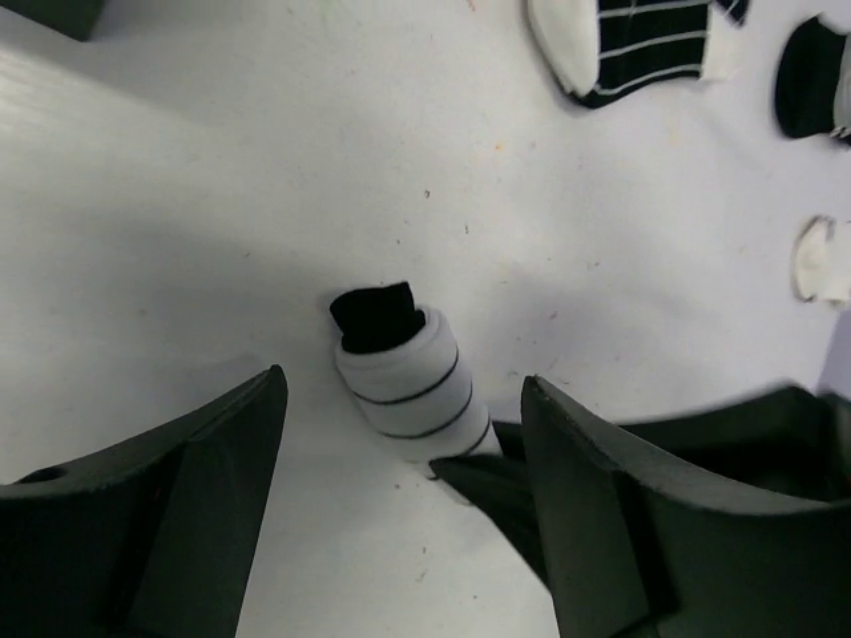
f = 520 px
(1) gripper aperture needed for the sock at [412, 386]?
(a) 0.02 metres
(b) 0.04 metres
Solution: b
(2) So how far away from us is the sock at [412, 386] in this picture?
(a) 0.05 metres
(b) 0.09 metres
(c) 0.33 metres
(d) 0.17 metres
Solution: d
